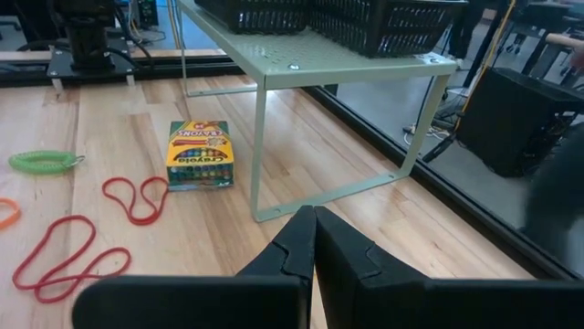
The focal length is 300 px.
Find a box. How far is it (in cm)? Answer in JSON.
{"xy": [199, 158], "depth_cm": 33.4}
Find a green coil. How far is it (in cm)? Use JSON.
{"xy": [37, 163], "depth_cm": 33.0}
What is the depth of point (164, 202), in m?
0.309
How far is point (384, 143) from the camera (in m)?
0.439
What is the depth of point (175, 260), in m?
0.256
